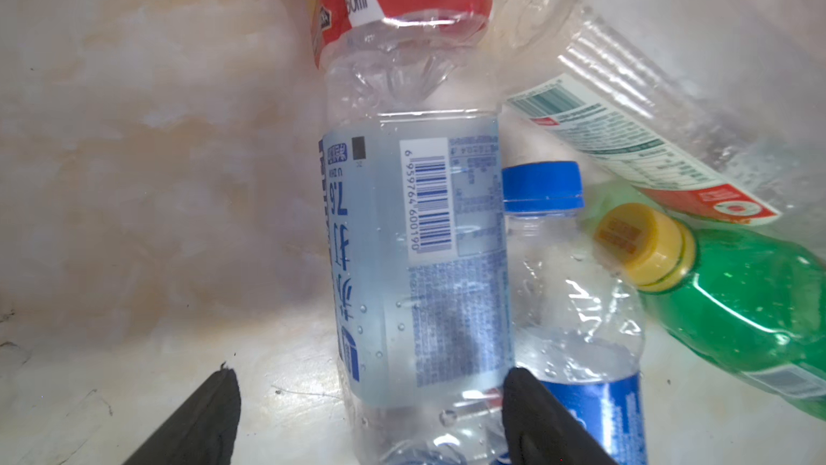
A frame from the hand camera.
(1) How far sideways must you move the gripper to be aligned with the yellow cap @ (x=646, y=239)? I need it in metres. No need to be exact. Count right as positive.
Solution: 0.11
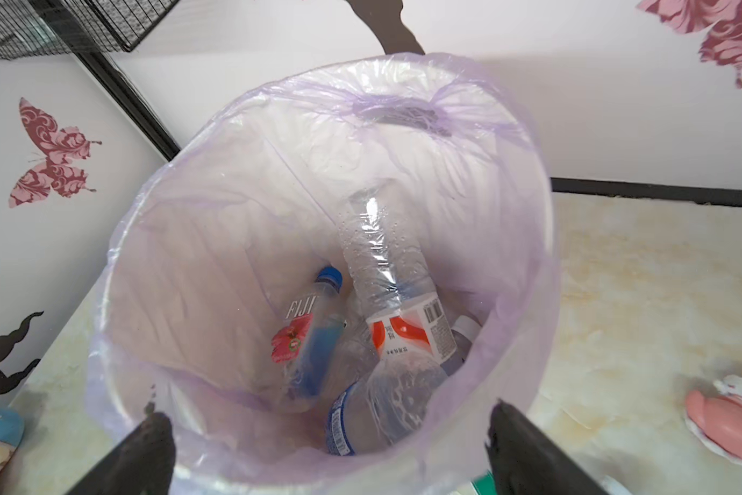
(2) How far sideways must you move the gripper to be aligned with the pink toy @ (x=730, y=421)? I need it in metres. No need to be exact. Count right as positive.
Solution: 0.33
